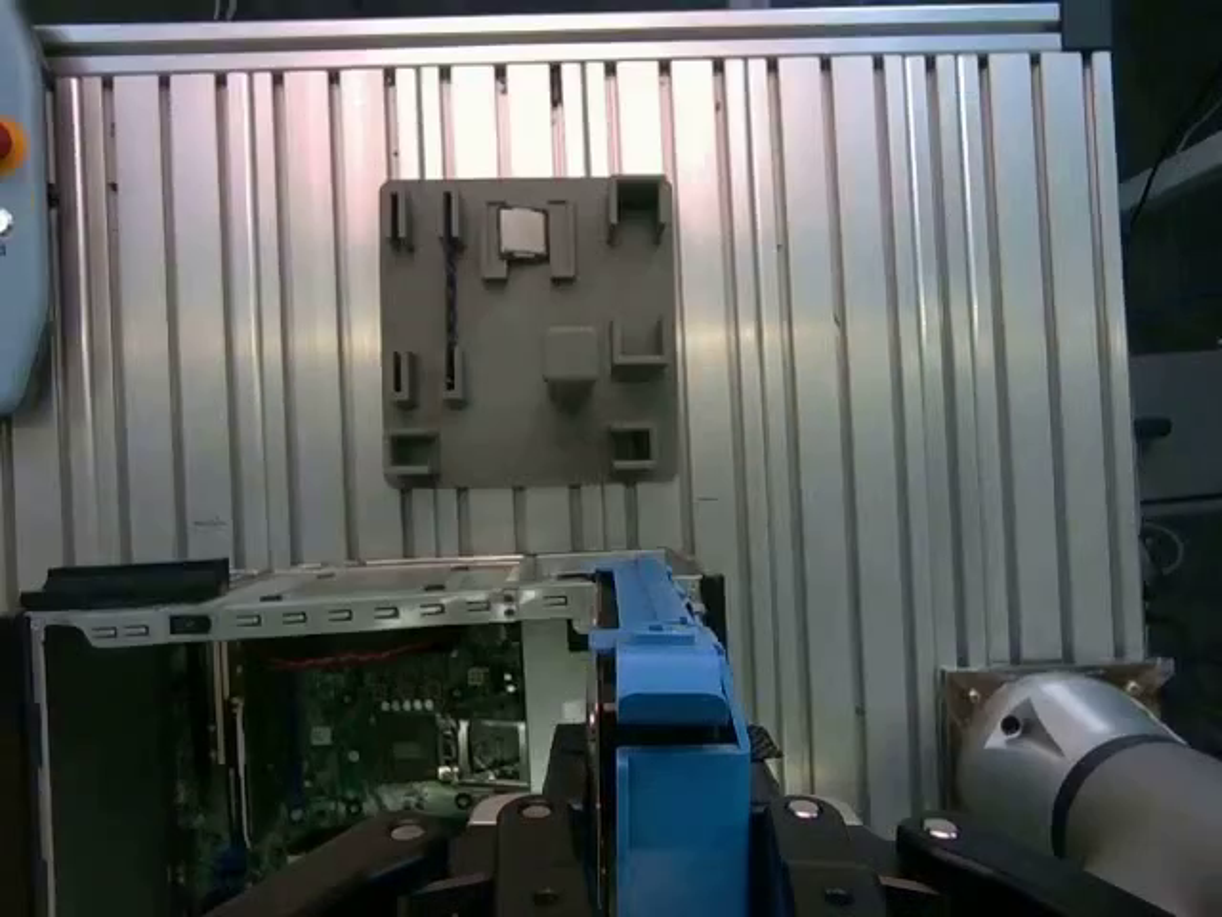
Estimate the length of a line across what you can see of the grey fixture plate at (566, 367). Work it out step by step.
Actual size ≈ 21.6 cm
Edge pixels: (526, 180), (532, 484)
Size in the image = √((532 - 526)² + (484 - 180)²) = 304 px
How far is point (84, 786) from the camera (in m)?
0.412
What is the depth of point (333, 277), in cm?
53.8
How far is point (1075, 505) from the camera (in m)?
0.557
